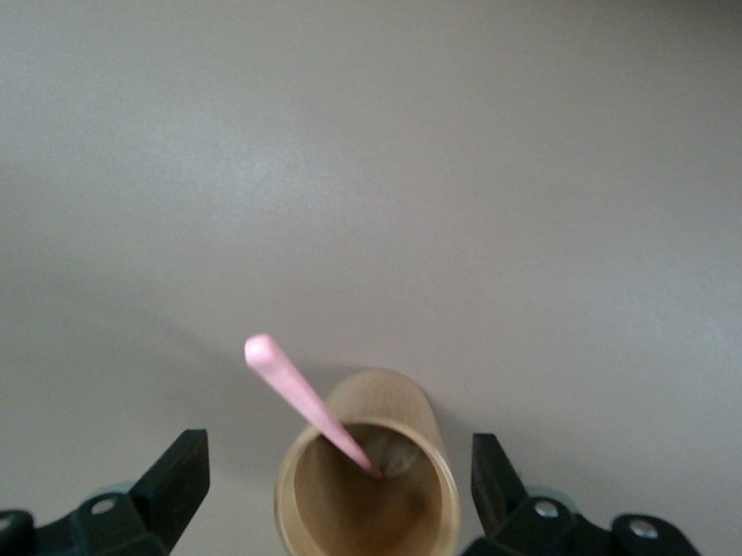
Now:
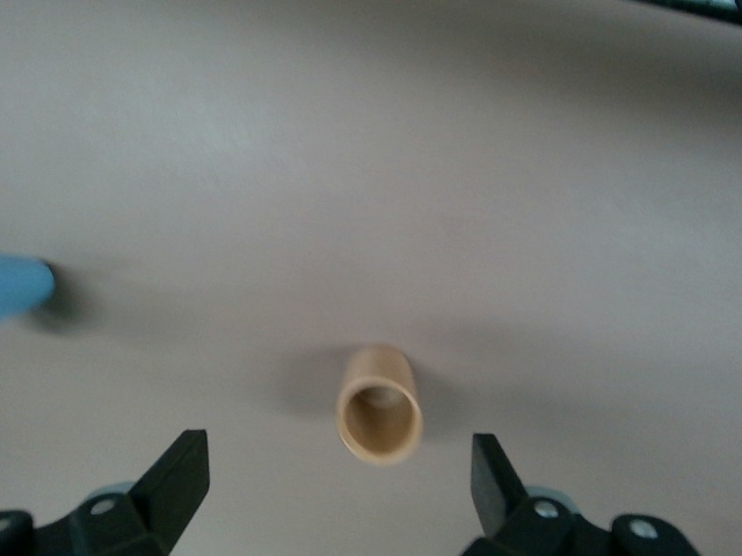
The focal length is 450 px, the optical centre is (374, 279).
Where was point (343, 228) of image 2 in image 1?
[335, 177]
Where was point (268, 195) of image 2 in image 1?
[227, 111]
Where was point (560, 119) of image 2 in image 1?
[701, 51]
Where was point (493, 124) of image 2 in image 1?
[591, 47]
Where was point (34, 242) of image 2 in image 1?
out of view
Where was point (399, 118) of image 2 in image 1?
[445, 22]
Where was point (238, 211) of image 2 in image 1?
[177, 130]
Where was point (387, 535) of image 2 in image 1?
out of view
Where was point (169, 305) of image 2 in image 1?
[44, 262]
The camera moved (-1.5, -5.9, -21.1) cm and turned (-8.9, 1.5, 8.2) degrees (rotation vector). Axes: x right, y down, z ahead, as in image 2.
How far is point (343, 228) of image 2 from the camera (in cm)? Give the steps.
Same point in image 1: (335, 177)
Lens distortion: small
Without the rotation = (335, 177) rotated by (8.9, -1.5, -8.2) degrees = (301, 108)
Shift in y = 108 - 228 = -120 px
Pixels from centre = 108 - 279 = -171 px
Depth = (focal length * move down - pixels from centre * move ahead) / shift = (450 * (-5.9) - (-171) * (-21.1)) / (-120) = (-2655 - 3608.1) / (-120) = -6263.1 / (-120) = 52.2 cm
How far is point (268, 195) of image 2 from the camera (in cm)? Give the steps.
Same point in image 1: (227, 111)
Lens distortion: small
Without the rotation = (227, 111) rotated by (8.9, -1.5, -8.2) degrees = (173, 50)
Shift in y = 50 - 195 = -145 px
Pixels from centre = 50 - 279 = -229 px
Depth = (focal length * move down - pixels from centre * move ahead) / shift = (450 * (-5.9) - (-229) * (-21.1)) / (-145) = (-2655 - 4831.9) / (-145) = -7486.9 / (-145) = 51.6 cm
